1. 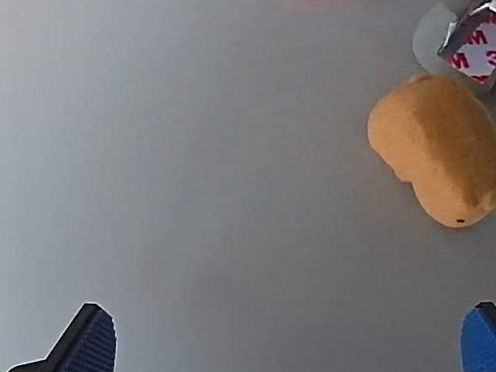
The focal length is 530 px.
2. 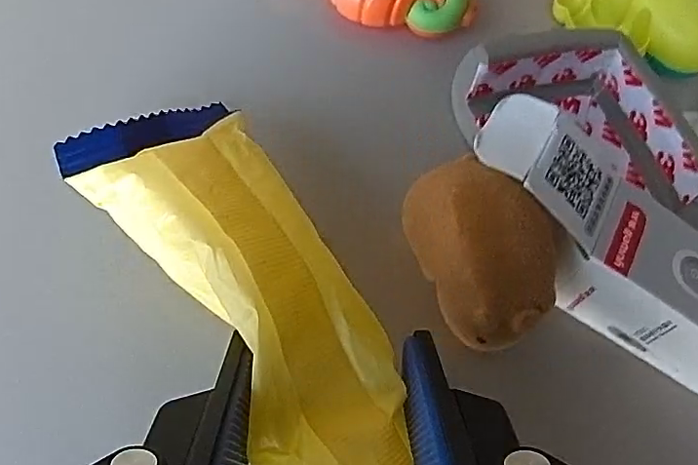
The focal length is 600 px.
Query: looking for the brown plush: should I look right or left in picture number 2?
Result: right
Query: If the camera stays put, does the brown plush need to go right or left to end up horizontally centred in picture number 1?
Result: left
